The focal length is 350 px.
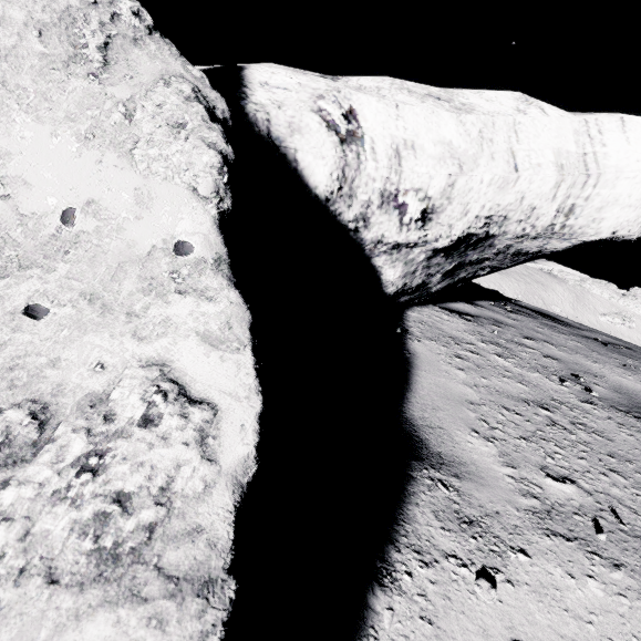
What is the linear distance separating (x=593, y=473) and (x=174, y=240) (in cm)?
251

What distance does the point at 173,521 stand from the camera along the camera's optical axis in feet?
2.52

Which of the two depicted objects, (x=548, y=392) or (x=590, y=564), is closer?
(x=590, y=564)

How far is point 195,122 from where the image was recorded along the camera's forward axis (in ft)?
4.92

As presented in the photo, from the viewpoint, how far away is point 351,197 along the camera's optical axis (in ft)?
9.04

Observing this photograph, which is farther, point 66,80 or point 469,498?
point 469,498

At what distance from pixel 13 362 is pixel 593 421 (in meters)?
3.37

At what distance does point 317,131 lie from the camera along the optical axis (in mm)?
2517

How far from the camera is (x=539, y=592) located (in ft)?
4.27

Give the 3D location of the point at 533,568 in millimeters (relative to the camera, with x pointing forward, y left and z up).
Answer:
(1380, -818, -957)

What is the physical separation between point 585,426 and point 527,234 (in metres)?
1.74

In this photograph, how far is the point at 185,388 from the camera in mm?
1016

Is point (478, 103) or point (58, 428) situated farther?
point (478, 103)

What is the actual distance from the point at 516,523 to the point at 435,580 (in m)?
0.52

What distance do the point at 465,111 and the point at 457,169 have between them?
643 millimetres

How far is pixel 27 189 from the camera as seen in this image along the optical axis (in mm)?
1300

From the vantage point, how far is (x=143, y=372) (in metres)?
1.02

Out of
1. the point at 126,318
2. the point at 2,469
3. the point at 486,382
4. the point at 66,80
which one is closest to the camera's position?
the point at 2,469

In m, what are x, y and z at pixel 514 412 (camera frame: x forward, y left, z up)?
(2.50, -1.34, -0.64)

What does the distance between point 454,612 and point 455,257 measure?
289 centimetres

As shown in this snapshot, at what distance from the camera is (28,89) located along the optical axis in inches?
53.2

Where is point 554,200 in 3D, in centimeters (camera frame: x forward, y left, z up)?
(310, -200, 102)

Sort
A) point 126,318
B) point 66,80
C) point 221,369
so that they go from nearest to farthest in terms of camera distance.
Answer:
point 221,369 → point 126,318 → point 66,80
